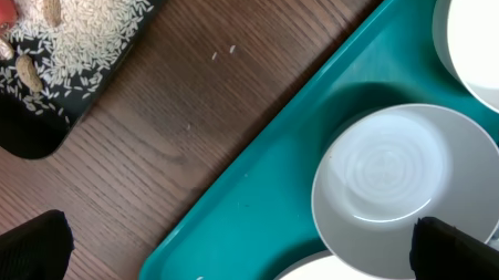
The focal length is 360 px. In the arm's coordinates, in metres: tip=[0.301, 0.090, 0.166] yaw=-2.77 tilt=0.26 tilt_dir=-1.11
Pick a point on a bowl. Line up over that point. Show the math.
Bowl: pixel (412, 167)
Spot straight below the gripper: (247, 102)
Offset right in the image ≈ 0.121 m
Offset up in the image ≈ -0.046 m
Image right, in the arm's axes = (cos(yaw), sin(yaw)) = (cos(-2.77), sin(-2.77)) = (-0.932, -0.363)
Image up, in the arm's axes = (-sin(yaw), cos(yaw)) = (0.363, -0.932)
Move = offset right * image right + offset up * image up = 0.121 * (-0.932, -0.363) + (-0.046) * (0.363, -0.932) = (-0.129, -0.001) m
Goal = tip + move = (0.301, 0.090) + (-0.129, -0.001) = (0.172, 0.089) m
Length of the move = sqrt((-0.129)^2 + (-0.001)^2) = 0.129 m
Lined up to begin with (within 0.02 m)? 0.129 >= 0.02, so no
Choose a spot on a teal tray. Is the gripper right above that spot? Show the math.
Teal tray: pixel (245, 234)
Spot straight below the gripper: (247, 102)
Offset right in the image ≈ -0.001 m
Offset up in the image ≈ -0.107 m
Image right, in the arm's axes = (cos(yaw), sin(yaw)) = (cos(-2.77), sin(-2.77)) = (-0.932, -0.363)
Image up, in the arm's axes = (-sin(yaw), cos(yaw)) = (0.363, -0.932)
Move = offset right * image right + offset up * image up = -0.001 * (-0.932, -0.363) + (-0.107) * (0.363, -0.932) = (-0.038, 0.100) m
Goal = tip + move = (0.301, 0.090) + (-0.038, 0.100) = (0.263, 0.190) m
Length of the move = sqrt((-0.038)^2 + 0.100^2) = 0.107 m
Lined up (within 0.02 m)? 0.107 >= 0.02, so no
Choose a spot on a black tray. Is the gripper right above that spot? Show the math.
Black tray: pixel (28, 134)
Spot straight below the gripper: (247, 102)
Offset right in the image ≈ -0.159 m
Offset up in the image ≈ -0.024 m
Image right, in the arm's axes = (cos(yaw), sin(yaw)) = (cos(-2.77), sin(-2.77)) = (-0.932, -0.363)
Image up, in the arm's axes = (-sin(yaw), cos(yaw)) = (0.363, -0.932)
Move = offset right * image right + offset up * image up = -0.159 * (-0.932, -0.363) + (-0.024) * (0.363, -0.932) = (0.139, 0.080) m
Goal = tip + move = (0.301, 0.090) + (0.139, 0.080) = (0.440, 0.170) m
Length of the move = sqrt(0.139^2 + 0.080^2) = 0.160 m
Lined up (within 0.02 m)? 0.160 >= 0.02, so no
